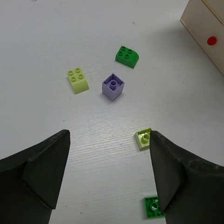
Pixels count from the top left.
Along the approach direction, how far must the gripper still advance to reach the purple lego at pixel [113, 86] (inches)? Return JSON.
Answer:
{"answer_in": 7.2}
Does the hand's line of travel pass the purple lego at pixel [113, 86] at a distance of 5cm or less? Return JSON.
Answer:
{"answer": false}
